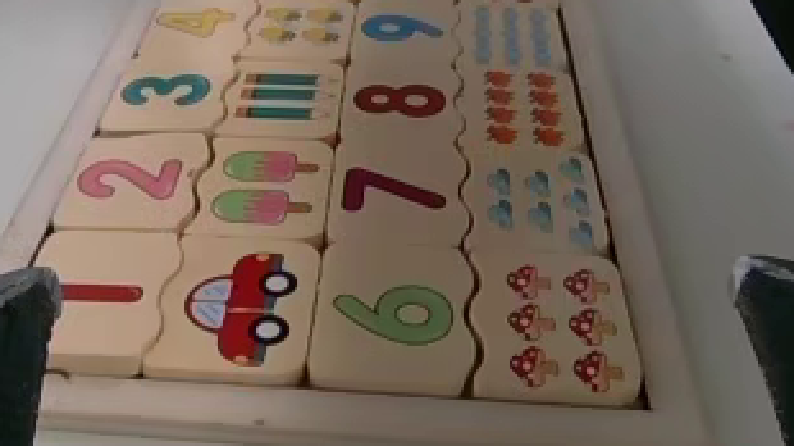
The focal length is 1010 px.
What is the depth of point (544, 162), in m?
0.22
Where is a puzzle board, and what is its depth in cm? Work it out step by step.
Location: (336, 206)
Endpoints: (36, 178), (645, 212)
Size in pixels = √((645 - 36)² + (212 - 178)²) = 610 px
Physical size ≈ 13.0 cm
Distance from the camera = focal length × physical size / size in pixels = 1010 × 13.0 / 610 = 21.5 cm
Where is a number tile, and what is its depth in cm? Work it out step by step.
Location: (393, 334)
Endpoints: (317, 313), (465, 325)
Size in pixels = √((465 - 317)² + (325 - 313)²) = 148 px
Physical size ≈ 2.7 cm
Distance from the camera = focal length × physical size / size in pixels = 1010 × 2.7 / 148 = 18.4 cm
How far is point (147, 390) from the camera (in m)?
0.17
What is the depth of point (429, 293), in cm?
18.7
